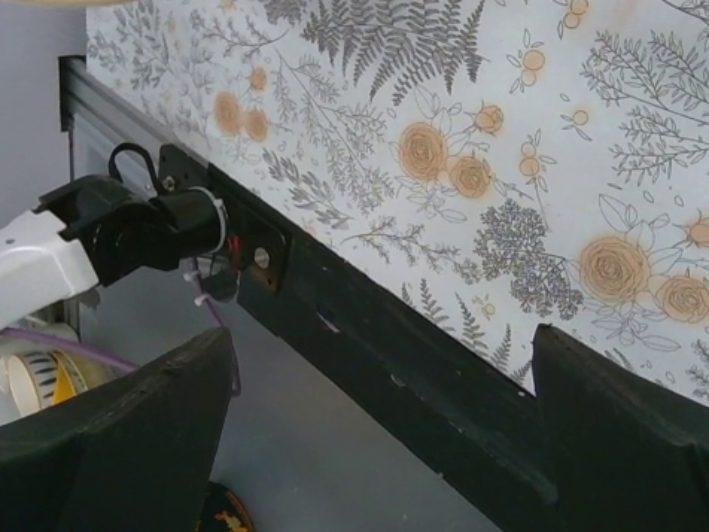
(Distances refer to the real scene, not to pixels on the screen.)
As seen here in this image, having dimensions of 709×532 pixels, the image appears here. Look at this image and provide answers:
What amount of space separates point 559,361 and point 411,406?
36.2 centimetres

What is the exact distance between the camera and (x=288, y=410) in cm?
59.9

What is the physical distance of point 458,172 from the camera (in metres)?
0.383

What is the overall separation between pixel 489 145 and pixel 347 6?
0.477ft

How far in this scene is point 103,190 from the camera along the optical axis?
0.479m

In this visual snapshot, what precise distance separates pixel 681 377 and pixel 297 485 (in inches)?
16.91

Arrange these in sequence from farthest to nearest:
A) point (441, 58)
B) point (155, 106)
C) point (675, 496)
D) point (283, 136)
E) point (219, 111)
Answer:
point (155, 106), point (219, 111), point (283, 136), point (441, 58), point (675, 496)

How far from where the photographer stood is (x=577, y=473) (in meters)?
0.112

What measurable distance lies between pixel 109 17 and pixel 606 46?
52.9cm

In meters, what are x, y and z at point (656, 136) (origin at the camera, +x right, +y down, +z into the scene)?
(0.157, -0.068, 0.295)

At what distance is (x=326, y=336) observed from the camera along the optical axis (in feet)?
1.713

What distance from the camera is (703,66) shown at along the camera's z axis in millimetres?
271

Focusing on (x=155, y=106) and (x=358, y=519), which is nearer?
(x=358, y=519)

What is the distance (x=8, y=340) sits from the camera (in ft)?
2.876

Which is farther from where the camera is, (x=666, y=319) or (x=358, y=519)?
(x=358, y=519)

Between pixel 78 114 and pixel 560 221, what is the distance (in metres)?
0.624

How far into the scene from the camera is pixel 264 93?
490mm

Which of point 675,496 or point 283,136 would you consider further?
point 283,136

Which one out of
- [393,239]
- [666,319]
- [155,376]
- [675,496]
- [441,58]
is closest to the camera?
[675,496]

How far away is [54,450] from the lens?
75 millimetres

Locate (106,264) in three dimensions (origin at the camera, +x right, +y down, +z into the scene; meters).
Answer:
(-0.195, -0.001, 0.471)

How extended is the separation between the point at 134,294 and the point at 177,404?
702mm

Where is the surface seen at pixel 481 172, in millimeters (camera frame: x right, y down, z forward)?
(82, -60, 371)
